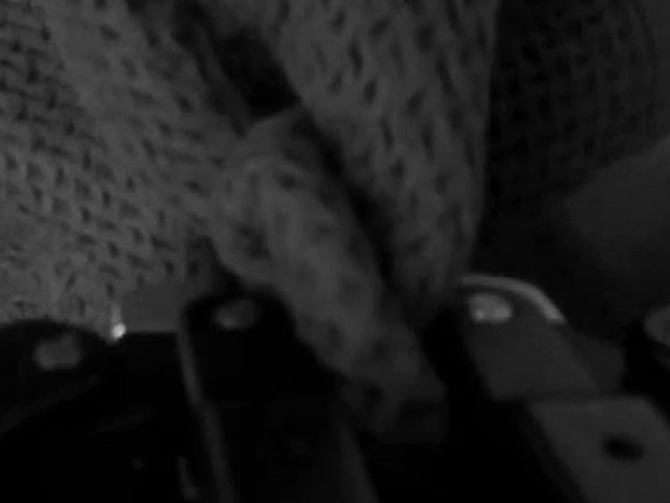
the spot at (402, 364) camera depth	0.126 m
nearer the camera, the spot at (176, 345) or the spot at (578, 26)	the spot at (176, 345)
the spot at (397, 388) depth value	0.126 m
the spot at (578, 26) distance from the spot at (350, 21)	0.067 m
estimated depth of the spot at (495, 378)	0.121 m
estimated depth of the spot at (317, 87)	0.137 m
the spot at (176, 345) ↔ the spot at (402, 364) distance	0.022 m
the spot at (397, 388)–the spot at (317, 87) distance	0.033 m
